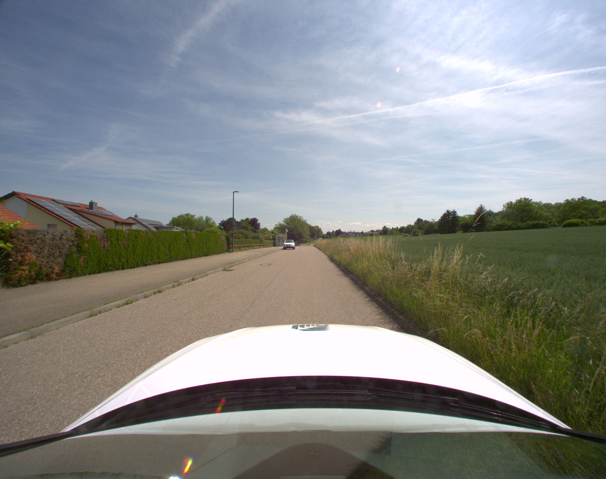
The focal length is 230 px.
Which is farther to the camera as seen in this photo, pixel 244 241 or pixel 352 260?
pixel 244 241

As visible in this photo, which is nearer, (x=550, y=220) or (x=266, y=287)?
(x=266, y=287)

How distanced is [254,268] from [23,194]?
88.4ft

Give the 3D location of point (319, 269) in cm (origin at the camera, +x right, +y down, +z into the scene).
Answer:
(65, 156, 1153)

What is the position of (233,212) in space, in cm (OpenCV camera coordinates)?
(-751, -262, 2310)

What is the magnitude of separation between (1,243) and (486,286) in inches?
434

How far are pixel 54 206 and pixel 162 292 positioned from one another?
89.2 ft

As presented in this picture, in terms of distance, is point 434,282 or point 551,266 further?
point 551,266

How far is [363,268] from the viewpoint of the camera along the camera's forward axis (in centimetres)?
740

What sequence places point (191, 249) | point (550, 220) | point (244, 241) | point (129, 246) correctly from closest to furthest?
point (129, 246), point (191, 249), point (244, 241), point (550, 220)

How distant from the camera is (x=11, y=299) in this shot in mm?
5182

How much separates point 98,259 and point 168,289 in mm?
3965

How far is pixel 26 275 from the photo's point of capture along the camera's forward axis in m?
6.46

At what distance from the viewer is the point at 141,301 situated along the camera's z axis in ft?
18.8

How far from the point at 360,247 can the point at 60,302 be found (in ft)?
29.8

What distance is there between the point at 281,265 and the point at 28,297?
942 centimetres

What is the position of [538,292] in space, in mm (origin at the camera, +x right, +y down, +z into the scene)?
(2866, 659, 2807)

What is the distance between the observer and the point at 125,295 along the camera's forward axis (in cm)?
584

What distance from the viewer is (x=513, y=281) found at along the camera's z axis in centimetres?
323

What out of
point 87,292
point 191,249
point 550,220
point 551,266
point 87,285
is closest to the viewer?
point 551,266

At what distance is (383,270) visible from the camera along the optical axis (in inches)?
235

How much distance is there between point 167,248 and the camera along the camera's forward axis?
12773 millimetres

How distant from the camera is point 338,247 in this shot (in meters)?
15.6
